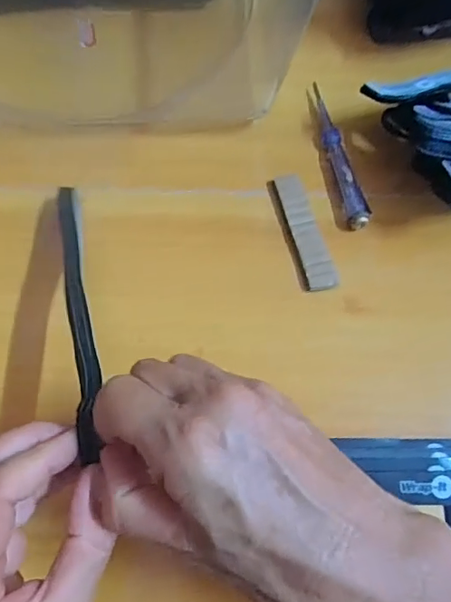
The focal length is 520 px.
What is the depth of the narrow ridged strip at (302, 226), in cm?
34.7
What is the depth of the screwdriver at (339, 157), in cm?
36.3
